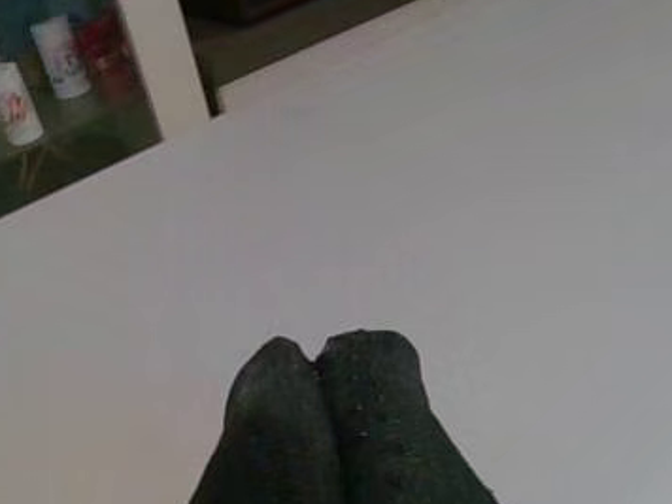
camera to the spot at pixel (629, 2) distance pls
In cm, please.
42.4 centimetres
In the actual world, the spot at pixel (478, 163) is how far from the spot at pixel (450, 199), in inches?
1.1 inches
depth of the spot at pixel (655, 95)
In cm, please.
33.0 centimetres
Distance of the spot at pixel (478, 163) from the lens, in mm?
310 millimetres
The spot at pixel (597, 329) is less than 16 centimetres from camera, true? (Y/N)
N
